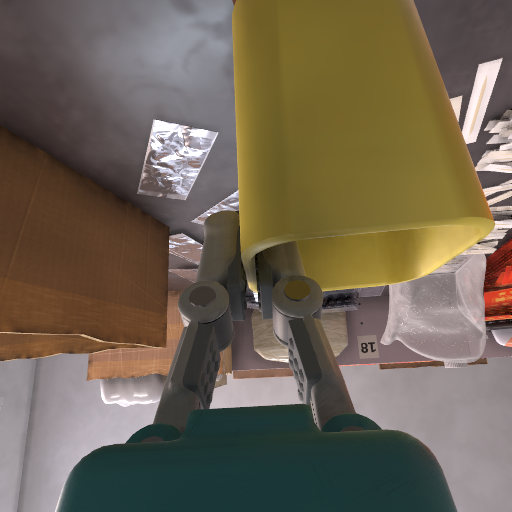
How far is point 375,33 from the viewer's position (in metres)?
0.10

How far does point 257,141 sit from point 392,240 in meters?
0.07

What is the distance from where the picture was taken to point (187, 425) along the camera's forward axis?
6.3 cm

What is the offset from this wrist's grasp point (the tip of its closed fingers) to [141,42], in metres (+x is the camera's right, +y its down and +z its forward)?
(-0.058, -0.109, 0.077)

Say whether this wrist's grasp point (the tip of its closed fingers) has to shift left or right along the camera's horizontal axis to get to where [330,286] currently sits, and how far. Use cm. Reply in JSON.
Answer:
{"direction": "right", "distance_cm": 2.9}

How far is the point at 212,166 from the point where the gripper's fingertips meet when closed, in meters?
0.21

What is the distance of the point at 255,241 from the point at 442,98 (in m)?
0.06

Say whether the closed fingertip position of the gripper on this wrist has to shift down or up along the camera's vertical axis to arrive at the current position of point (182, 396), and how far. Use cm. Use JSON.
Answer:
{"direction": "down", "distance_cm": 3.2}

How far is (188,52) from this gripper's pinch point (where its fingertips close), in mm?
141

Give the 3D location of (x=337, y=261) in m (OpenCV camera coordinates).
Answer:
(0.030, 0.002, 0.141)

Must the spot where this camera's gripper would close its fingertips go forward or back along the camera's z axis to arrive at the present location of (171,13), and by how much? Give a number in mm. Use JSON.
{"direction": "forward", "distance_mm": 62}

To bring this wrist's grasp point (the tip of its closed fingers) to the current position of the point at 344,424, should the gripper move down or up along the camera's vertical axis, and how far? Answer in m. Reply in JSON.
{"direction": "down", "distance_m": 0.033}

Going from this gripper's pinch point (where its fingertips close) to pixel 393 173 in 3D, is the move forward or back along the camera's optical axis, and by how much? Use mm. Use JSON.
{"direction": "back", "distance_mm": 34}

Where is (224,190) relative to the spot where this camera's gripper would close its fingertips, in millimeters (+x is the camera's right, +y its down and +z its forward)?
(-28, -59, 236)

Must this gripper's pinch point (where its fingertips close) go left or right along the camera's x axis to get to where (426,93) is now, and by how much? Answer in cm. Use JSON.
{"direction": "right", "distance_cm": 4.4}

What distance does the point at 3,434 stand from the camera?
7.479 ft

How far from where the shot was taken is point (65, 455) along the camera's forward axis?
2.35 metres

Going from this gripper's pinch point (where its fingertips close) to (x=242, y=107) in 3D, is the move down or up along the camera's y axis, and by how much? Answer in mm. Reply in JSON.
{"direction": "up", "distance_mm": 38}

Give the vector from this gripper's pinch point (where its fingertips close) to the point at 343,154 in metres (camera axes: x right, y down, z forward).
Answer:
(0.022, -0.021, -0.032)

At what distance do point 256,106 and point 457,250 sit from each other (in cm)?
6.7
